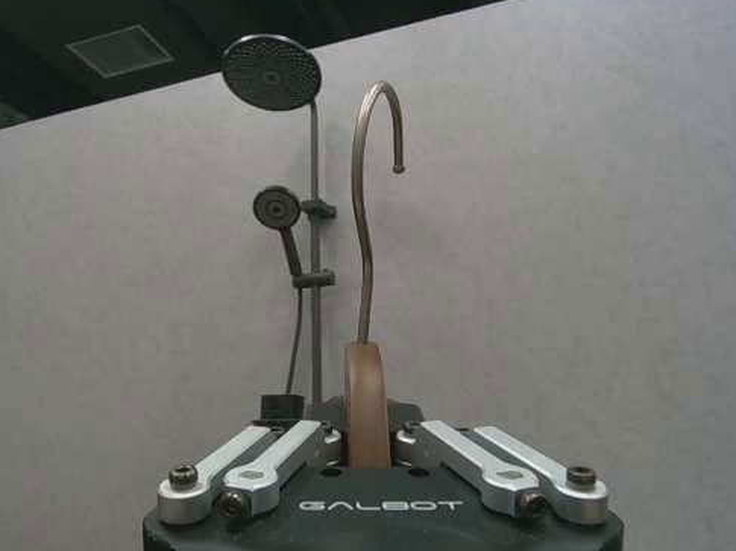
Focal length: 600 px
Is the surface at column 689, row 55 farther from the camera than the surface at column 40, row 292? Format: JSON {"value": false}
Guess how far the surface at column 208, row 346 is from the lens. (Unit: centimetres) No need to be exact. Format: JSON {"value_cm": 163}
Estimate, in the real 3D scene, the distance from the surface at column 161, row 129 to the surface at column 208, row 346. (Unit: centimetres) No need to be exact. Format: JSON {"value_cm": 74}
